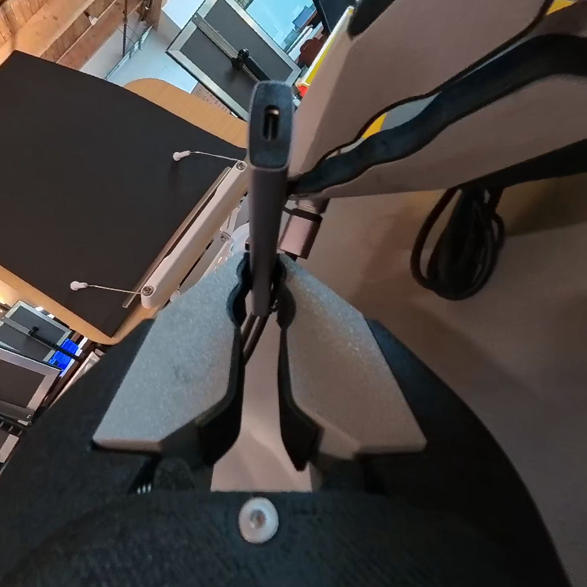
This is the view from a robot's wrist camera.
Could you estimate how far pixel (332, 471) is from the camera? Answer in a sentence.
Pixel (332, 471) has a depth from the camera of 6.2 cm.

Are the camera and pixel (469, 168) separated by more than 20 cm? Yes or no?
No.

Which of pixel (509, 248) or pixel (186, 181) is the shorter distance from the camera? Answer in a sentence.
The nearer to the camera, of pixel (509, 248) and pixel (186, 181), is pixel (509, 248).

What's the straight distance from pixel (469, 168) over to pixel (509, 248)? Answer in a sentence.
The actual distance between pixel (469, 168) and pixel (509, 248) is close to 8.3 cm.

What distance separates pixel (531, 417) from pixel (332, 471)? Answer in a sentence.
Pixel (531, 417) and pixel (332, 471) sit about 10.1 cm from each other.

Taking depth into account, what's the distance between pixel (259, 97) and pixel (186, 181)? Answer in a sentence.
Pixel (186, 181) lies at a distance from pixel (259, 97) of about 38.5 cm.

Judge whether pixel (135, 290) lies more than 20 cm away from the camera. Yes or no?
Yes.

